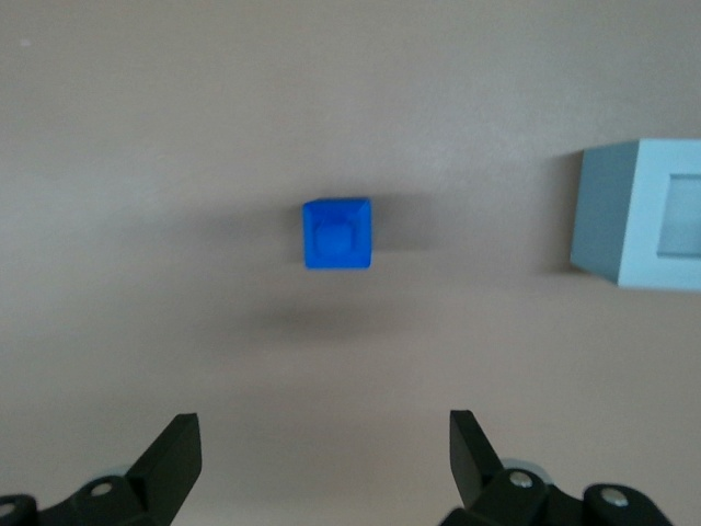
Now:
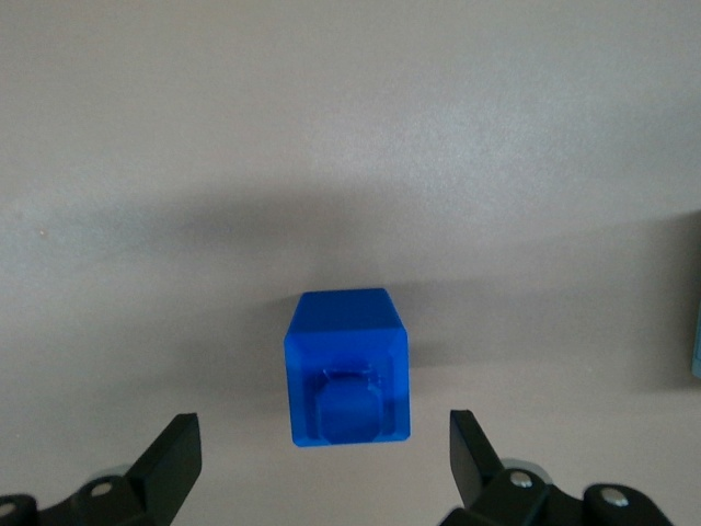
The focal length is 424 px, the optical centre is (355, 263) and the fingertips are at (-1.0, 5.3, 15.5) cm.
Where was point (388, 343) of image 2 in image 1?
[358, 208]
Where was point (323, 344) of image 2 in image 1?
[322, 206]
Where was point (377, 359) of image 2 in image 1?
[352, 217]
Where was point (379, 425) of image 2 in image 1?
[352, 253]
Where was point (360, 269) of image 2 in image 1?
[352, 179]
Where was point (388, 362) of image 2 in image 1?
[358, 219]
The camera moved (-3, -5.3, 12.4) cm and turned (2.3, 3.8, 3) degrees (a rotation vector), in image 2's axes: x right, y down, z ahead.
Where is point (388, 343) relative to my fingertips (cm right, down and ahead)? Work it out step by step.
Same point in image 1: (358, 208)
Lens distortion: small
Without the rotation = (358, 208) rotated by (-2.3, -3.8, -3) degrees = (327, 226)
Parallax in y = 226 - 343 = -117 px
Pixels from centre = 226 - 263 = -37 px
Depth = (focal length * move down - pixels from centre * move ahead) / parallax = (424 * (-5.3) - (-37) * 12.4) / (-117) = (-2247.2 - (-458.8)) / (-117) = -1788.4 / (-117) = 15.3 cm
Right of the camera = (x - centre x) * depth / focal length = (388 - 355) * 15.3 / 424 = 1.2 cm
Down from the camera = (y - centre y) * depth / focal length = (343 - 263) * 15.3 / 424 = 2.9 cm
From the fingertips = (right, down, depth) - fingertips = (1.2, 2.9, 15.3) - (-1.0, 5.3, 15.5) = (2.2, -2.4, -0.2) cm
Between the fingers? no
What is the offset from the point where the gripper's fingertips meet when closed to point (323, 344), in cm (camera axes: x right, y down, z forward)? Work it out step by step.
Same point in image 1: (322, 206)
Lens distortion: small
Without the rotation = (322, 206) rotated by (-2.3, -3.8, -3) degrees = (291, 225)
Parallax in y = 225 - 344 = -119 px
Pixels from centre = 225 - 263 = -38 px
Depth = (focal length * move down - pixels from centre * move ahead) / parallax = (424 * (-5.3) - (-38) * 12.4) / (-119) = (-2247.2 - (-471.2)) / (-119) = -1776 / (-119) = 14.9 cm
Right of the camera = (x - centre x) * depth / focal length = (323 - 355) * 14.9 / 424 = -1.1 cm
Down from the camera = (y - centre y) * depth / focal length = (344 - 263) * 14.9 / 424 = 2.8 cm
From the fingertips = (right, down, depth) - fingertips = (-1.1, 2.8, 14.9) - (-1.0, 5.3, 15.5) = (-0.1, -2.5, -0.6) cm
Between the fingers? no
